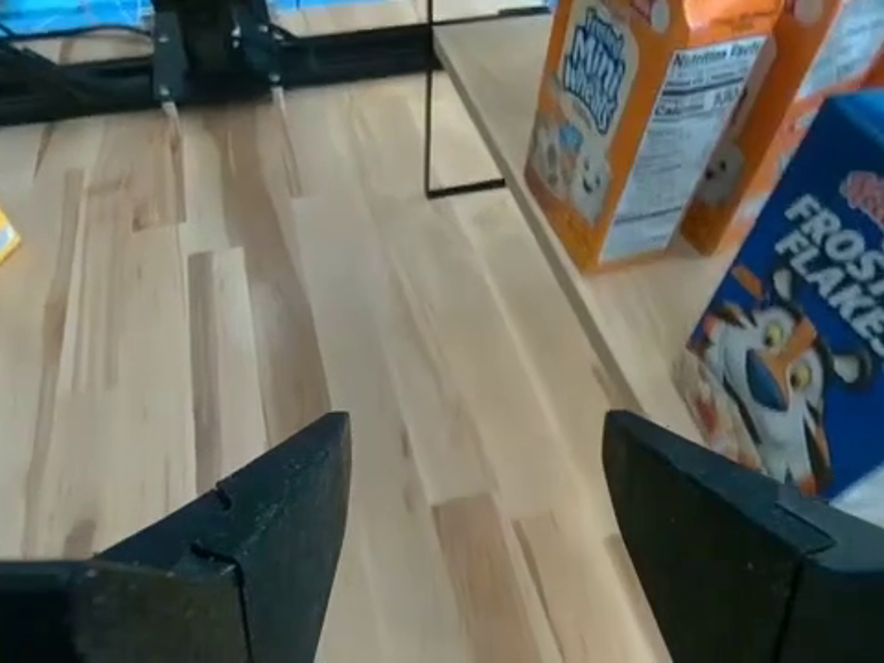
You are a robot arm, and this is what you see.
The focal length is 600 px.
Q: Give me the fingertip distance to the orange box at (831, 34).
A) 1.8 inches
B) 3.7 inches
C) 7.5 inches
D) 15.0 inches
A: C) 7.5 inches
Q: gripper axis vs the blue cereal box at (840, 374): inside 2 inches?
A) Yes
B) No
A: B) No
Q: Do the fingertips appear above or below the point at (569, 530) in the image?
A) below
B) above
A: B) above
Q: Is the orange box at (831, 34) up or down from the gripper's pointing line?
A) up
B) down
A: A) up
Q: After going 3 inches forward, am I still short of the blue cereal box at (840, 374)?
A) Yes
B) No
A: B) No
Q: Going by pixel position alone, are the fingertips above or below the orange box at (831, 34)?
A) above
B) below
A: B) below
